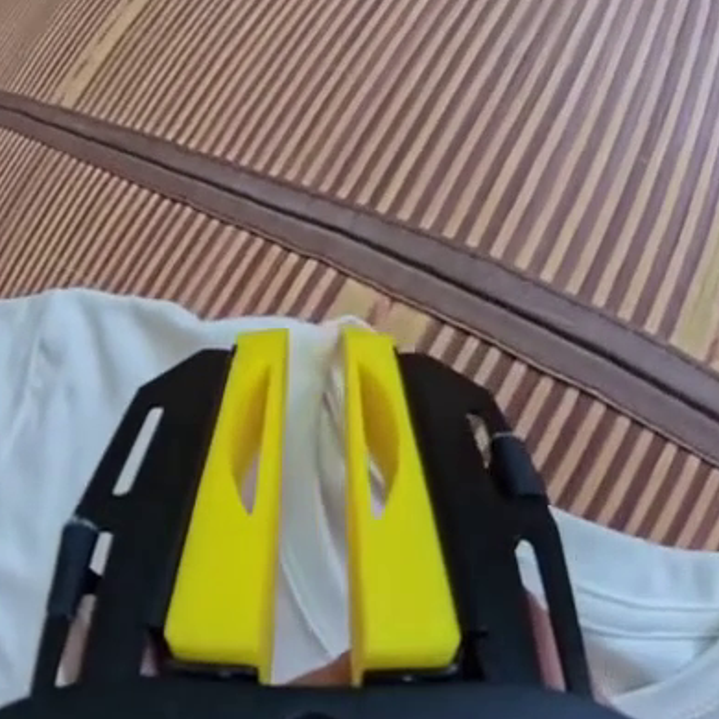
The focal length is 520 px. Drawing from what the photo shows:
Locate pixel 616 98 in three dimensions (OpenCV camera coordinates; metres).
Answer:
(0.145, -0.142, 0.248)

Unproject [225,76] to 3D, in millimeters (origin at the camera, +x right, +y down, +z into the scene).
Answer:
(-93, -202, 329)

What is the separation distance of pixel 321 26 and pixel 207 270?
190mm

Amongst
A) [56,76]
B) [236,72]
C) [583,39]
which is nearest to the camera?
[583,39]

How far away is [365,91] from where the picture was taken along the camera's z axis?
29.1 cm

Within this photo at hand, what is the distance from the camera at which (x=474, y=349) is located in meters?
0.24

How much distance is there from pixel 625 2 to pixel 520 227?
18.1cm

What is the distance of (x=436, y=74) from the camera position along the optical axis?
279 mm

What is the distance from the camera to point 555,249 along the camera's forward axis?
0.24 metres

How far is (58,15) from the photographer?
426mm

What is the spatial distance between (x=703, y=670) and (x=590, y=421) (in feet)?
0.40

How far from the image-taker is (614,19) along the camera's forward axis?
0.26 metres

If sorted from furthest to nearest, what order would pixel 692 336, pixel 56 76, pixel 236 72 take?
1. pixel 56 76
2. pixel 236 72
3. pixel 692 336

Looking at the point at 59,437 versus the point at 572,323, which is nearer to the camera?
the point at 572,323

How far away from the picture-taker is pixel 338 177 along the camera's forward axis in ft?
0.92

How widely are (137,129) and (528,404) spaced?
33.0 cm

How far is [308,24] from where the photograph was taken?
1.048 feet

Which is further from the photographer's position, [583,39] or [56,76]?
[56,76]

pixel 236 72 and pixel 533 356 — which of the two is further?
pixel 236 72

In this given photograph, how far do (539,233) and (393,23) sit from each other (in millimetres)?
178

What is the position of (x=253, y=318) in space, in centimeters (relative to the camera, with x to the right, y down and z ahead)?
(-5.4, -2.2, 26.2)

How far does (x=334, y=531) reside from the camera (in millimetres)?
218

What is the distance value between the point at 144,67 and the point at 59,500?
0.34 meters
